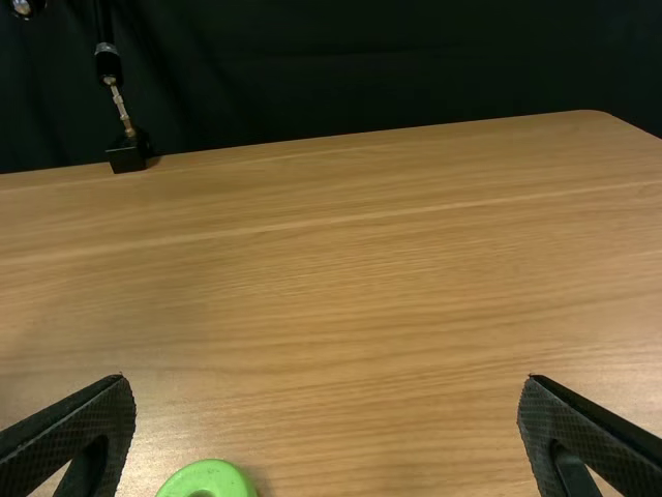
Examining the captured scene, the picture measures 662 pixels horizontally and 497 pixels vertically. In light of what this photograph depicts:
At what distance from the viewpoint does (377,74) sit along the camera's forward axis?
64.7 cm

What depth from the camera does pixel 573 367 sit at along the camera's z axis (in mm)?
256

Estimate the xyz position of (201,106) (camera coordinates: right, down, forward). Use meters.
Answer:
(-0.205, -0.241, 0.667)

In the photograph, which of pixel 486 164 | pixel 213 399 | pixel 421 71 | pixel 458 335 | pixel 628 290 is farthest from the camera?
pixel 421 71

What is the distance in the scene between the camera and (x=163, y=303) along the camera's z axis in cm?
33.6

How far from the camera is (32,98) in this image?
62.3 cm

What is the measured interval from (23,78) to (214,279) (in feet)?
1.718

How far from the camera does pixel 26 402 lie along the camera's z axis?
0.885 ft

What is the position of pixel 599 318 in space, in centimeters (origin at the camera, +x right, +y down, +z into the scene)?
(19.7, 4.9, 28.5)

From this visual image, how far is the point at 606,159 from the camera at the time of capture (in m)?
0.473

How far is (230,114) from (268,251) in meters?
0.387

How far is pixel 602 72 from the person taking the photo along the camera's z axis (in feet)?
2.154

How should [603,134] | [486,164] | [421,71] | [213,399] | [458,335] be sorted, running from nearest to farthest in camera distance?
[213,399], [458,335], [486,164], [603,134], [421,71]

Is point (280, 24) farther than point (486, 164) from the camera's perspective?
Yes

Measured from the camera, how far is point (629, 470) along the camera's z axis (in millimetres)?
61

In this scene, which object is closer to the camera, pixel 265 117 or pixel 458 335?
pixel 458 335

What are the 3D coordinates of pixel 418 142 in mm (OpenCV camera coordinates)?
(130, -150, 556)

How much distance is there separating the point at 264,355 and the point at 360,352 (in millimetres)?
68

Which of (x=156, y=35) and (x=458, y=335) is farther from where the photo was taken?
(x=156, y=35)

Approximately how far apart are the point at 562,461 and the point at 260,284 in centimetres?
28.6

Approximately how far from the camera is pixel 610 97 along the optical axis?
68.0 cm

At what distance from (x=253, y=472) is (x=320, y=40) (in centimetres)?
59.8

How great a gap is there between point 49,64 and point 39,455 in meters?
0.715
